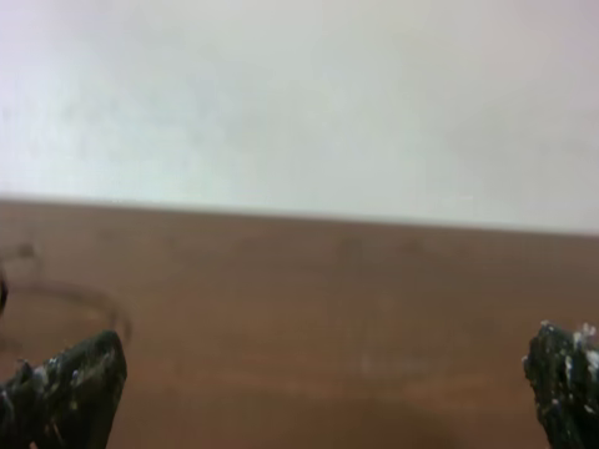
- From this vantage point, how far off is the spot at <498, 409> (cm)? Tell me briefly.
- That's 30.2 cm.
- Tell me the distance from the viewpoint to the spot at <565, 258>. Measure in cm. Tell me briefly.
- It's about 49.9 cm away.
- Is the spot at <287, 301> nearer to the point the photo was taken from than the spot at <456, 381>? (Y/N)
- N
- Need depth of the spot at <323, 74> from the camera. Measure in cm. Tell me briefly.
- It's about 53.5 cm away.
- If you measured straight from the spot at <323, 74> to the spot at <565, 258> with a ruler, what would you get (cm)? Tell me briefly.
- That's roughly 39.4 cm.
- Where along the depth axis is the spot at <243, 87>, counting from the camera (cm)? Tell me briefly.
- Looks like 55.5 cm.
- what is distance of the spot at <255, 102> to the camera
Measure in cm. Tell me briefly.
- That's 56.2 cm.
